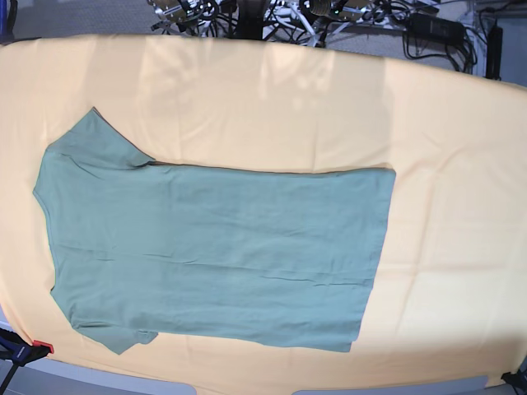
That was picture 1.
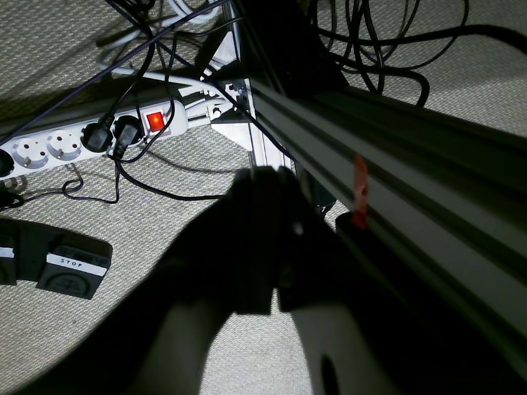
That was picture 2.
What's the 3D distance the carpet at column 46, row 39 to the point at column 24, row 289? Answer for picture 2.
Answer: About 18.0 inches.
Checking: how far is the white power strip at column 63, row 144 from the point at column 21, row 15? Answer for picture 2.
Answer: About 7.2 inches.
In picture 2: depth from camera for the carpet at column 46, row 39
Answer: About 18.1 inches.
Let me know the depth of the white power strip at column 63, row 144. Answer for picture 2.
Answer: About 17.8 inches.
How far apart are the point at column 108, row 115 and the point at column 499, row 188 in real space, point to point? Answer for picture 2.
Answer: About 17.8 inches.
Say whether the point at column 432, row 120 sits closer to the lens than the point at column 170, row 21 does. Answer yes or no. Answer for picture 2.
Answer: Yes.
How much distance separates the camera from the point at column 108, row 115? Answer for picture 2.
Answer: About 17.6 inches.
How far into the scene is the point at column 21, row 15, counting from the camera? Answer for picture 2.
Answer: About 17.4 inches.
